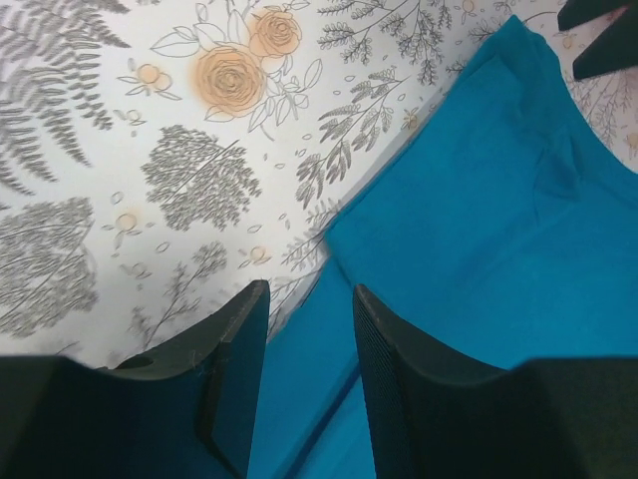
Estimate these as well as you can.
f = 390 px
Give me the side offset to the teal cloth at [494, 235], measured from the fingertips. Report lengths in cm. Leave out the unit. Count right as positive. +12.6
Would the gripper still be short of the teal cloth at [494, 235] after advancing 5 cm in the direction it points? Reply YES or NO. YES
